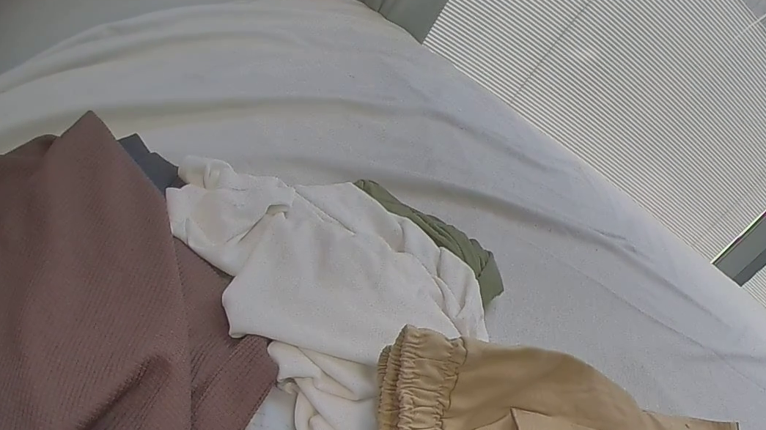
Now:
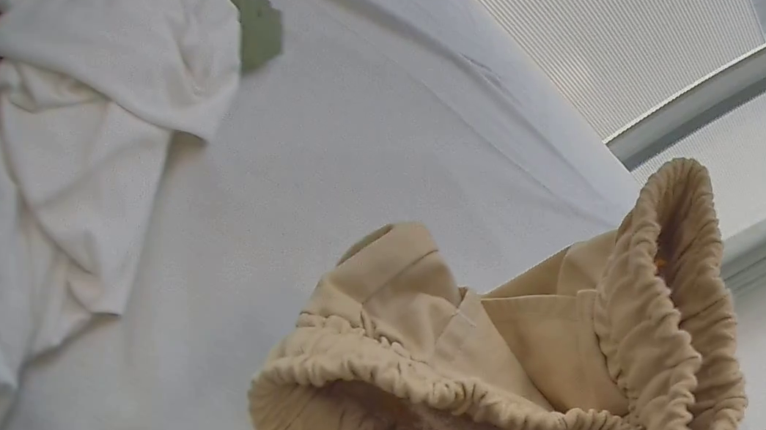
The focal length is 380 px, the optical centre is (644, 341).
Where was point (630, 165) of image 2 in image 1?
[741, 281]
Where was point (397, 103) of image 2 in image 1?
[584, 305]
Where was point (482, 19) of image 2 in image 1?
[599, 183]
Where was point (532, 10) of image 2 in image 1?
[633, 161]
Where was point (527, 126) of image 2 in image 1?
[665, 283]
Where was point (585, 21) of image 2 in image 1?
[679, 161]
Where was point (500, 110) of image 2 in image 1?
[644, 277]
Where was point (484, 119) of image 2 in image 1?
[639, 292]
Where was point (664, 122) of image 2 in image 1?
[765, 235]
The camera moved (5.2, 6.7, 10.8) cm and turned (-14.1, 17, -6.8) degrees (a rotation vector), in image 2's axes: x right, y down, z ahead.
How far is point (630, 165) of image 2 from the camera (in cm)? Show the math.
Match in image 1: (741, 281)
Lens distortion: too large to triangulate
Estimated depth ≈ 136.6 cm
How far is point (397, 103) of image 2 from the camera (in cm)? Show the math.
Match in image 1: (584, 305)
Lens distortion: too large to triangulate
Estimated depth ≈ 30.2 cm
